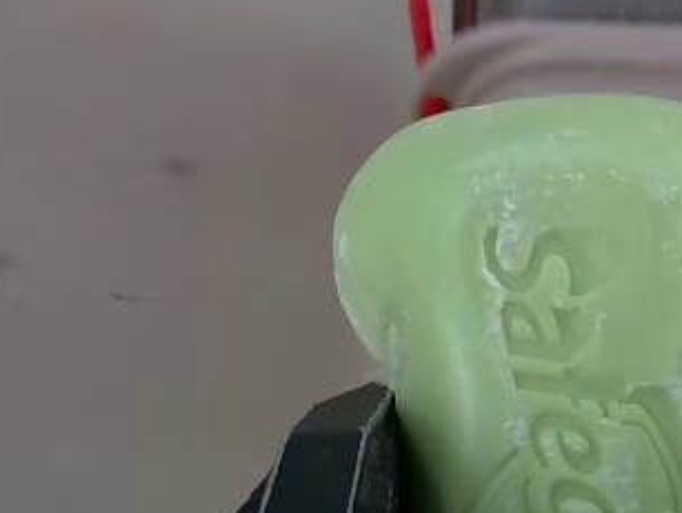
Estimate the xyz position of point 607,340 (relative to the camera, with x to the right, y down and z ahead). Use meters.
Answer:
(0.025, 0.008, 0.080)

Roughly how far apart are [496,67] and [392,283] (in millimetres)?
37

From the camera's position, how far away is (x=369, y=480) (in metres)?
0.07

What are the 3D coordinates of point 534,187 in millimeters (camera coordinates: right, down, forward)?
(19, -7, 87)

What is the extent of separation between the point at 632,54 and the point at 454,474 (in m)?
0.06

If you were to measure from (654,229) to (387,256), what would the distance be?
27mm

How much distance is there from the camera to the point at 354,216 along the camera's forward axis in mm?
96

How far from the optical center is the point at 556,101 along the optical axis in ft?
0.31

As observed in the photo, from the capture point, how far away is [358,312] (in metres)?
0.09

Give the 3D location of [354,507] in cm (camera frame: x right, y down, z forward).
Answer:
(0.1, 2.0, 6.7)

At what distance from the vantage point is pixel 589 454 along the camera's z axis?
0.08 meters

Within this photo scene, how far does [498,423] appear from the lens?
0.08 meters

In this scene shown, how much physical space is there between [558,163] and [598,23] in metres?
0.04

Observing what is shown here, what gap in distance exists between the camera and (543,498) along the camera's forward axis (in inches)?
3.03

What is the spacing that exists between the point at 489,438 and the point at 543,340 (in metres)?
0.01

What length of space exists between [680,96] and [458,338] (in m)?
0.05

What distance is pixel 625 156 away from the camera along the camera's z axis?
0.09 metres

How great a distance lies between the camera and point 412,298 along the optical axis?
0.291 ft
